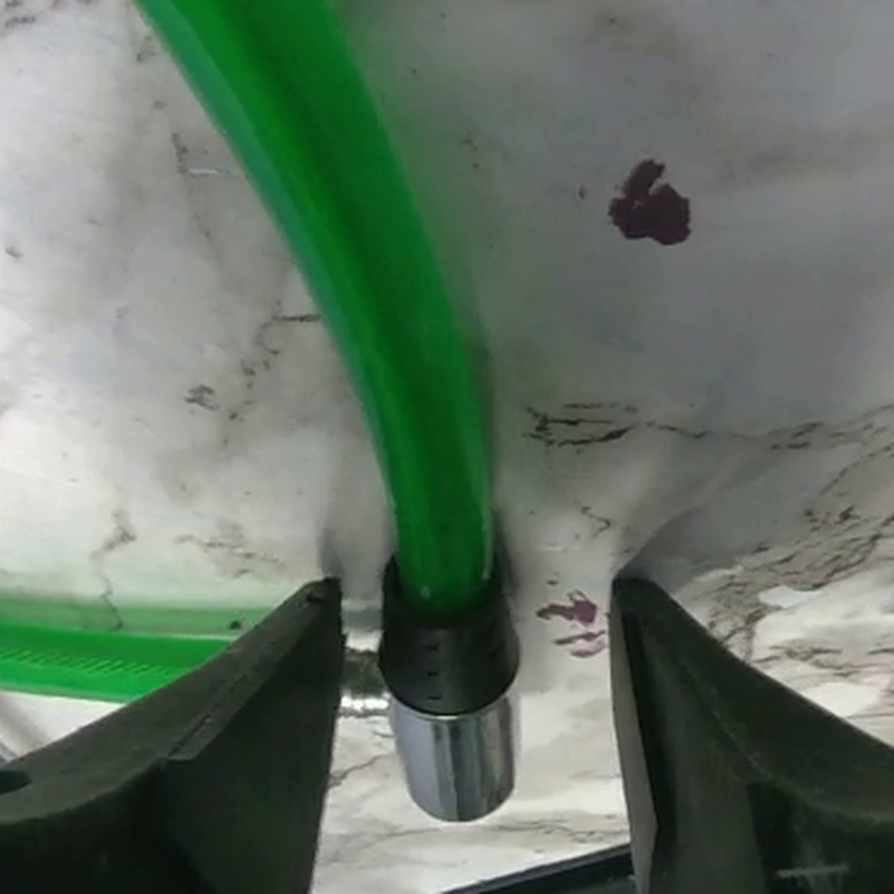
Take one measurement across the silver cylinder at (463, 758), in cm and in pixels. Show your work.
True span: about 1.9 cm
Endpoints: (402, 762), (515, 755)
Span in pixels = sqrt((515 - 402)^2 + (762 - 755)^2) = 113 px
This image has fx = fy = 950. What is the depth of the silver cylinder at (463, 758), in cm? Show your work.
Distance from the camera = focal length * true span / span in pixels = 950 * 1.9 / 113 = 16.0 cm
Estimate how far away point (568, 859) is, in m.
0.27
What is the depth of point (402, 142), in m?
0.09
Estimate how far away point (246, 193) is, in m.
0.09
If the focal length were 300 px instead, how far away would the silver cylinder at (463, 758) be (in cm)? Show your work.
Distance from the camera = focal length * true span / span in pixels = 300 * 1.9 / 113 = 5.0 cm
